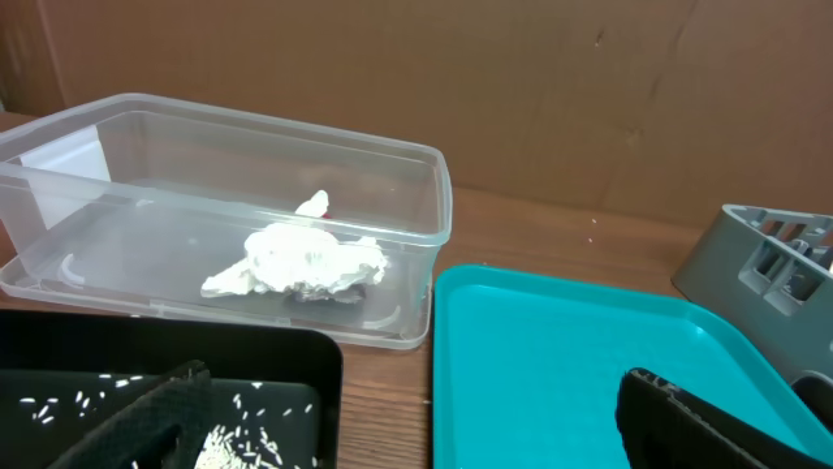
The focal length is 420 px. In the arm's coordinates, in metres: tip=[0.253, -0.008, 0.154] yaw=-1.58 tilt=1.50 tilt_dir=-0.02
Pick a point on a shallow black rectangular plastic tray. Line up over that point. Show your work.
Shallow black rectangular plastic tray: at (54, 343)
Going straight down, the gripper lands: below the picture
Offset right in the picture ≈ -0.189 m
Offset up in the picture ≈ 0.115 m
Picture right, in the arm's axes = (cos(yaw), sin(yaw)) = (cos(-1.58), sin(-1.58)) = (-0.009, -1.000)
Picture up, in the arm's axes = (-sin(yaw), cos(yaw)) = (1.000, -0.009)
Move = offset right × picture right + offset up × picture up = -0.189 × (-0.009, -1.000) + 0.115 × (1.000, -0.009) = (0.117, 0.188) m
New position = tip + move = (0.253, -0.008) + (0.117, 0.188) = (0.370, 0.180) m
Distance to move = √(0.117² + 0.188²) = 0.221 m
Lined up before the move (within 0.02 m)? 0.221 ≥ 0.02, so no
